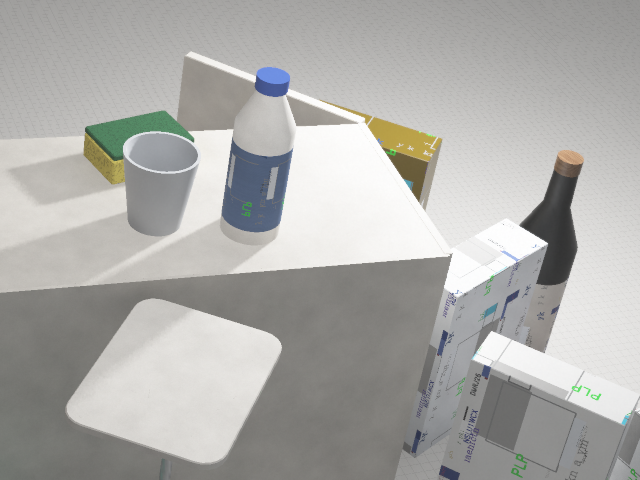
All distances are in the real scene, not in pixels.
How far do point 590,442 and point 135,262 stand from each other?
0.465m

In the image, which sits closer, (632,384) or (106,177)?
(106,177)

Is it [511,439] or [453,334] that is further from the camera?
[453,334]

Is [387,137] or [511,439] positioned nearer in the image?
[511,439]

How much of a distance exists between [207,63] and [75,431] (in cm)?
47.3

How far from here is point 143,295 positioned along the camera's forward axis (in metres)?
1.285

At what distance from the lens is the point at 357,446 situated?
150.0 cm

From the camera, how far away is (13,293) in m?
1.235

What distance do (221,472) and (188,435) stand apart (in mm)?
321

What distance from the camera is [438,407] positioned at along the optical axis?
1.591 m

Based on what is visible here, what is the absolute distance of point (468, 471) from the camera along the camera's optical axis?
1465mm

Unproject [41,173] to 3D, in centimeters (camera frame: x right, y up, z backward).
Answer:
(-26.7, 6.4, -138.8)

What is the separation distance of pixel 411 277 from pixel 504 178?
0.792 m

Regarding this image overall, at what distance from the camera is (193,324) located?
1.258 metres

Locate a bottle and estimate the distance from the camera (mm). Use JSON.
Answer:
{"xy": [259, 162], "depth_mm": 1294}

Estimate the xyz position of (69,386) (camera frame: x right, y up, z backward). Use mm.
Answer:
(-228, -134, -1319)

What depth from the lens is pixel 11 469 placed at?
1356 mm

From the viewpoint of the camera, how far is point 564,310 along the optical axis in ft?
6.206
